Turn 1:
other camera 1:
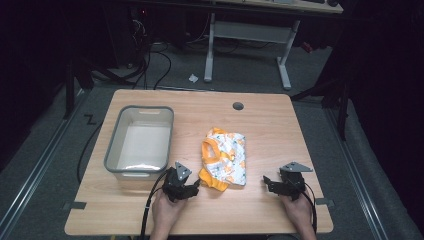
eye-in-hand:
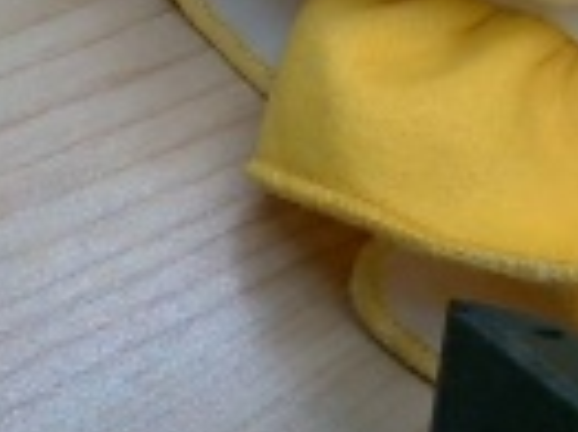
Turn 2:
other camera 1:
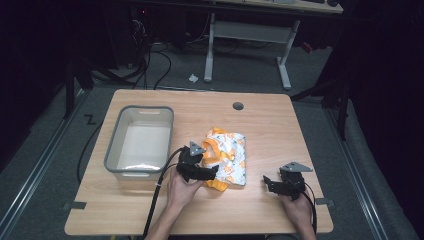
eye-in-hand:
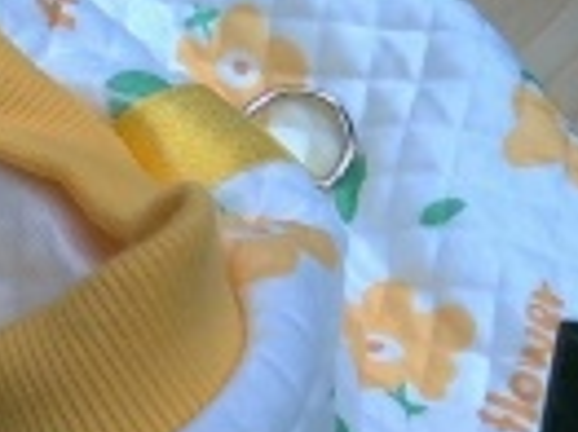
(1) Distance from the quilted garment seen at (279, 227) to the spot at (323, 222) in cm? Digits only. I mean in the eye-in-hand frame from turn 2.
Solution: 1.1
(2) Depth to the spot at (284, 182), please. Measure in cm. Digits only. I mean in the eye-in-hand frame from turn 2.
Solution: 17.0
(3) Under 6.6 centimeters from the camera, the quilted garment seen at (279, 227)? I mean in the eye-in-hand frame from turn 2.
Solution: no
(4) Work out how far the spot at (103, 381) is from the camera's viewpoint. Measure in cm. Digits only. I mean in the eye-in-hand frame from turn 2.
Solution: 11.3
